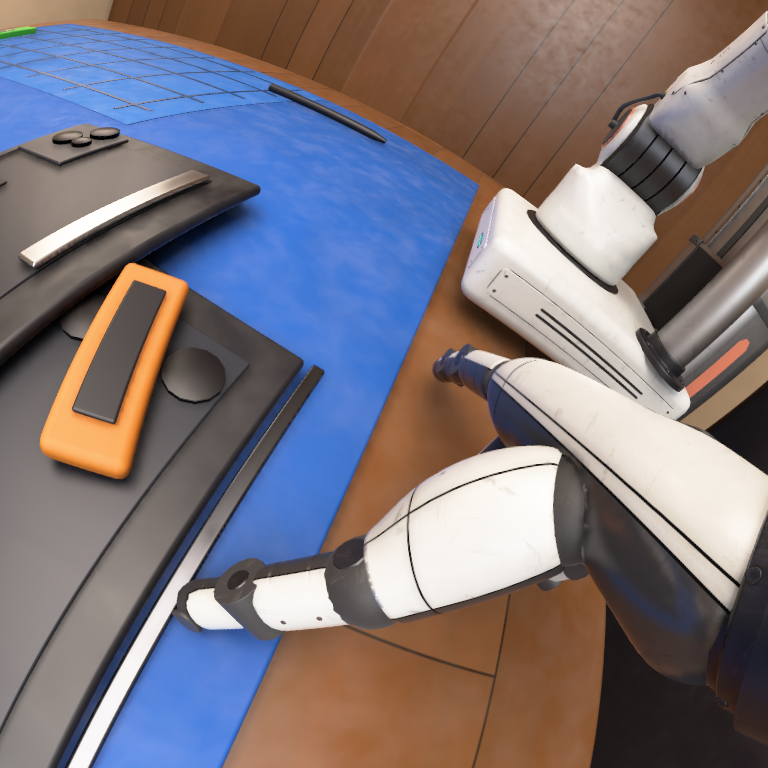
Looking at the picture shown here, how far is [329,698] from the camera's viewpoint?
14.4 cm

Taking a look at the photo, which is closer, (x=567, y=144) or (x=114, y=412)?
(x=114, y=412)

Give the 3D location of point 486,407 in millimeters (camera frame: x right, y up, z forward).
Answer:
(89, -21, 335)

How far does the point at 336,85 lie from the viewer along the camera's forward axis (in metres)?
1.249

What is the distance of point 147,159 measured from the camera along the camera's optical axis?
279 mm

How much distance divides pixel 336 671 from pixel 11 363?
0.746 feet

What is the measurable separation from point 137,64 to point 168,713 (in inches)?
40.18

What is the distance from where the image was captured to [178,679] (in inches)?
4.55

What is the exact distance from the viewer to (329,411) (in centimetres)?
24.3

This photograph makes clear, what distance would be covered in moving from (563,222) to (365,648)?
1.552 ft

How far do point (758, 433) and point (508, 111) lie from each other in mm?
1320

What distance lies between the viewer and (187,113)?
438 millimetres

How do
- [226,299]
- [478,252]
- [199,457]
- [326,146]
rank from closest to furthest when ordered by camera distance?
[199,457] → [226,299] → [478,252] → [326,146]

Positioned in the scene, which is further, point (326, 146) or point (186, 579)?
point (326, 146)

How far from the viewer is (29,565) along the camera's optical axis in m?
0.100

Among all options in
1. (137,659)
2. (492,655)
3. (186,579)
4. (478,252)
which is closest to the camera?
(137,659)

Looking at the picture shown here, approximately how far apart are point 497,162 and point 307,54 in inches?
35.25

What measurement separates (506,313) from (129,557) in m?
0.371

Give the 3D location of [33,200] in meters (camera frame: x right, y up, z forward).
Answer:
(-0.264, 0.138, 0.189)

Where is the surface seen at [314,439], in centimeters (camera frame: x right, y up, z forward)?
(-4.1, -3.2, 22.6)

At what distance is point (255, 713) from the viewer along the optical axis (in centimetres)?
12.6

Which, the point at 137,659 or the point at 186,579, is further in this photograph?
the point at 186,579

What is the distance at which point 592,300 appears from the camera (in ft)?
1.188
